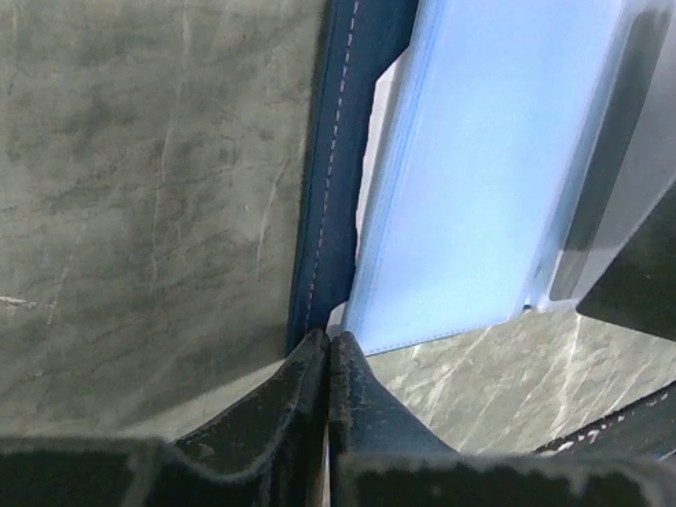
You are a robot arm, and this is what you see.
(1) Quick one: point 540,238 nearer the lens than point 54,14?
Solution: no
(2) What's the depth of point 618,371 in this frame in m?
Solution: In this image, the depth of point 618,371 is roughly 0.270 m.
(3) Compare the depth of point 300,209 and point 301,408; which is closer to the camera?
Solution: In the depth comparison of point 300,209 and point 301,408, the closer one is point 301,408.
(4) Estimate the camera's range to point 228,79. [m]
Solution: The distance between the camera and point 228,79 comes out to 0.110 m.
